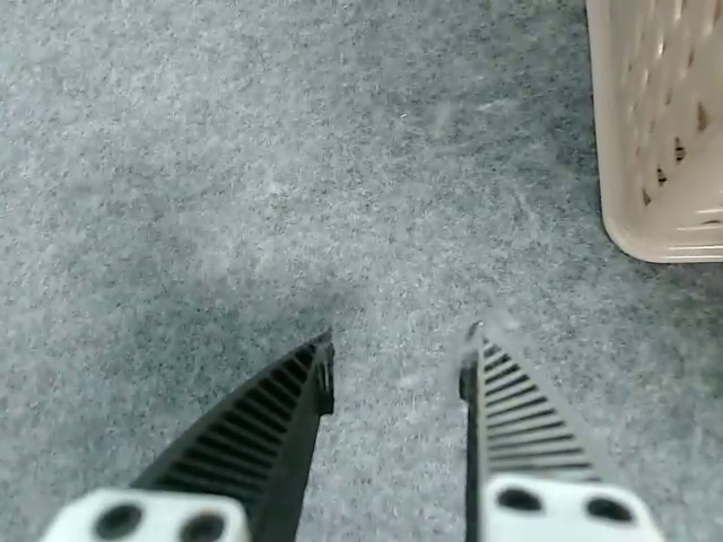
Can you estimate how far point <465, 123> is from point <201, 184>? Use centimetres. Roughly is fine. 12 centimetres
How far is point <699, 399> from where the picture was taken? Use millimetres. 171 millimetres
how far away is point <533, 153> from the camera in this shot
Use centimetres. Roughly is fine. 21 centimetres
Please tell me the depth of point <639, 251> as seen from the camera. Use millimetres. 185 millimetres
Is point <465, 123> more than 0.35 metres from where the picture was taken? no
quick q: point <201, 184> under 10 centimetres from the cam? no
